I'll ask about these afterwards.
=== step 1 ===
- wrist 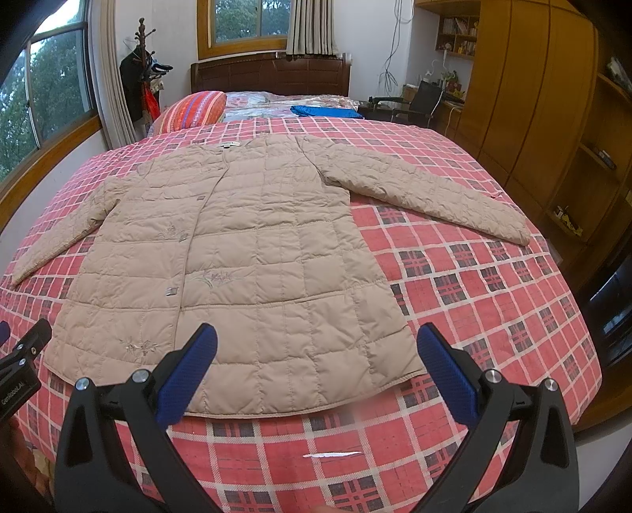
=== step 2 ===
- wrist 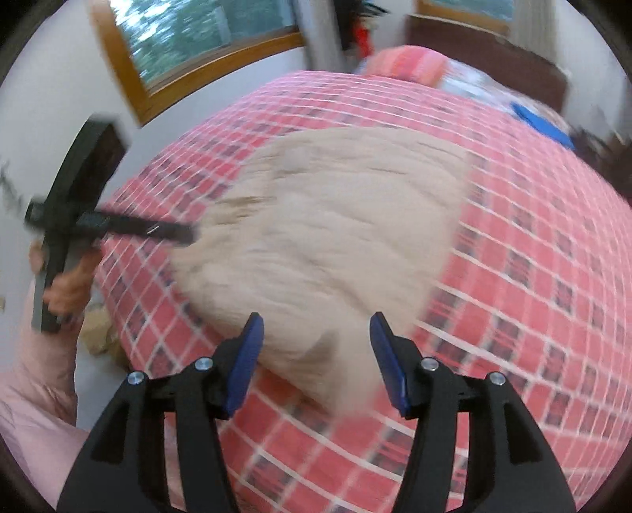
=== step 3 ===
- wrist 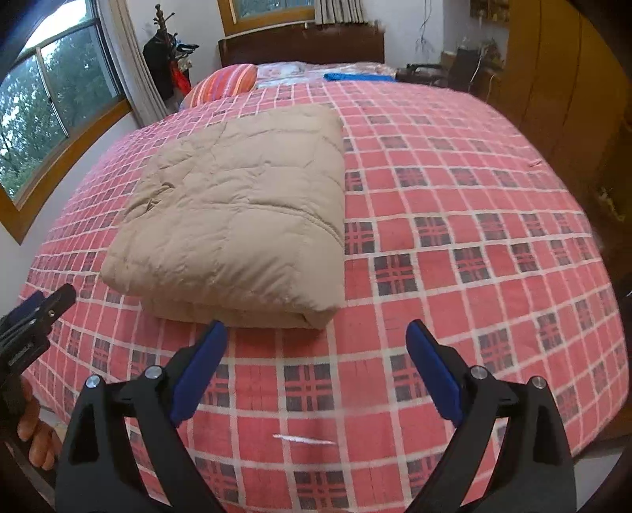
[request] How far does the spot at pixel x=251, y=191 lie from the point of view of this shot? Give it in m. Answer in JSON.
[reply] {"answer_m": 0.19}
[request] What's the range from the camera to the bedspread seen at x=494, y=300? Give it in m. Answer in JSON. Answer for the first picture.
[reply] {"answer_m": 0.25}
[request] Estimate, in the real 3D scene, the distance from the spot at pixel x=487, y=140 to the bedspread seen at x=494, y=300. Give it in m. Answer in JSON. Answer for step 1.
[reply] {"answer_m": 1.55}
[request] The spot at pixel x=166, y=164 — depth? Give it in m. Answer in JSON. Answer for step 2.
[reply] {"answer_m": 0.50}
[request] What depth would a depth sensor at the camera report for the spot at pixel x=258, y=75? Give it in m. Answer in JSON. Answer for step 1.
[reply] {"answer_m": 1.84}
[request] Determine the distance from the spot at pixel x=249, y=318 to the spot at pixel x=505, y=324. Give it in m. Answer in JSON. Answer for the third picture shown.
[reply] {"answer_m": 0.24}
